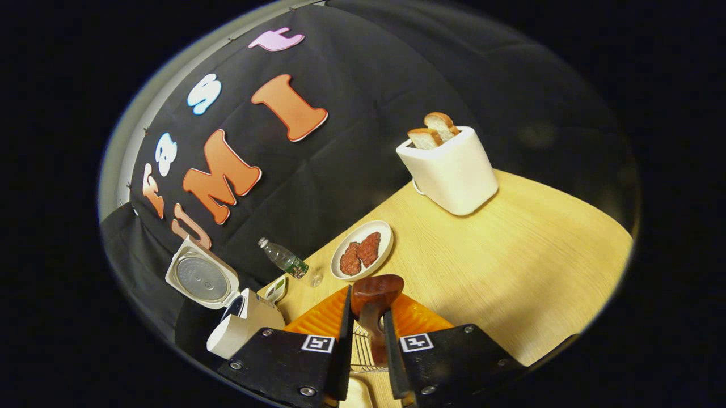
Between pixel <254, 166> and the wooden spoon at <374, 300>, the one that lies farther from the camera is pixel <254, 166>.
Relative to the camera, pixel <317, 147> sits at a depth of 22 inches.
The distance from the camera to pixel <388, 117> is 21 inches.
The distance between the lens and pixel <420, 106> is 21 inches.
